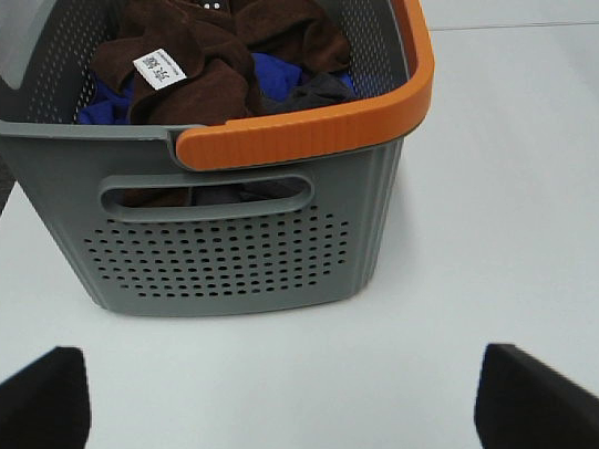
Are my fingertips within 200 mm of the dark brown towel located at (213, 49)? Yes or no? no
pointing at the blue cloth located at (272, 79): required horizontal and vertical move left: 3 mm / up: 33 mm
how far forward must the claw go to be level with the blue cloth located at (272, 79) around 427 mm
